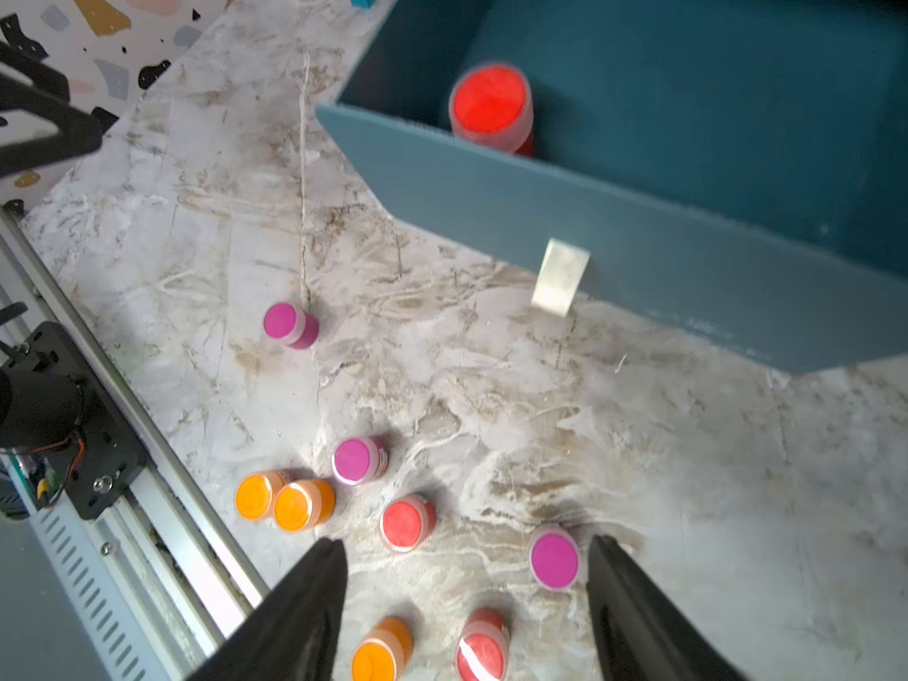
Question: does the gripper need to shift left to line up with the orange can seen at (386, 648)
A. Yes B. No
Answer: A. Yes

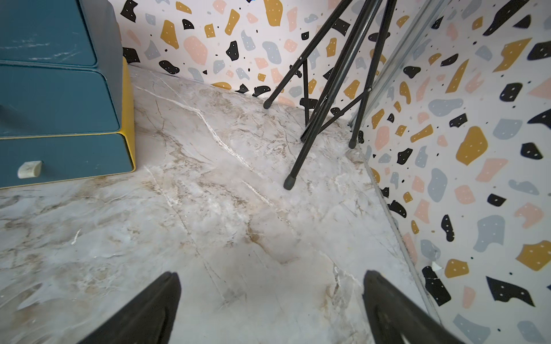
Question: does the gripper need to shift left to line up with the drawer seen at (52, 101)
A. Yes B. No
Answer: A. Yes

